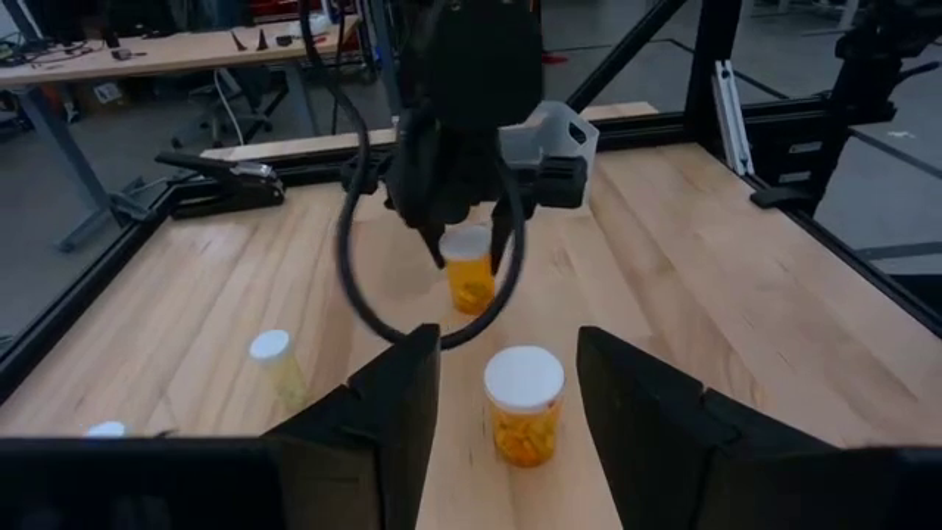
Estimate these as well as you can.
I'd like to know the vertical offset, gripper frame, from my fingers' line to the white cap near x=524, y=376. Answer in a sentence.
In the eye-in-hand camera, the up/down gap between the gripper's aim and the white cap near x=524, y=376 is 93 millimeters down.
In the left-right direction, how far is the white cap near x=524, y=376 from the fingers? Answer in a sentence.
Centering the tool tip on the white cap near x=524, y=376 calls for a sideways translation of 18 millimeters right.
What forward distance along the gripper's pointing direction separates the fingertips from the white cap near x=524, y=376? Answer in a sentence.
Ignoring sideways offset, the white cap near x=524, y=376 is ahead of the fingertips along the tool axis by 137 millimeters.
